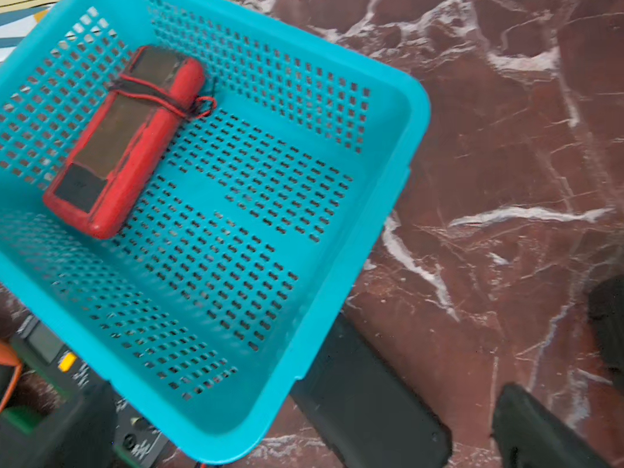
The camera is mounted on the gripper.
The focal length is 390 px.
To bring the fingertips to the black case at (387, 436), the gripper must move 57 millimeters right, 164 millimeters down and 96 millimeters forward.
